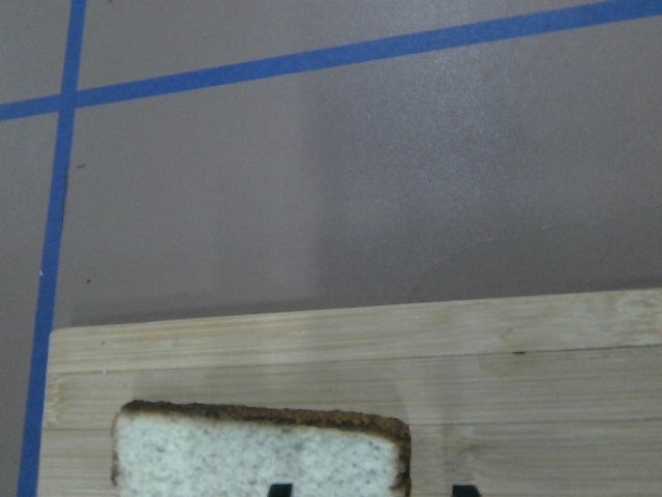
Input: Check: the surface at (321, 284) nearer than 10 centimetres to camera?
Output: nope
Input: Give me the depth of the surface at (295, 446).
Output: 16.3 centimetres
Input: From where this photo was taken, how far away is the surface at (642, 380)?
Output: 15.6 centimetres
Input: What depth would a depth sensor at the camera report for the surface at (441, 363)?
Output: 17.1 centimetres
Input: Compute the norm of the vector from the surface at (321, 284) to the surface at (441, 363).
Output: 6.1 centimetres
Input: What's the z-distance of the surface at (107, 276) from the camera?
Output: 23.0 centimetres
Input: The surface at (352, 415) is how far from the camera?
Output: 16.6 centimetres
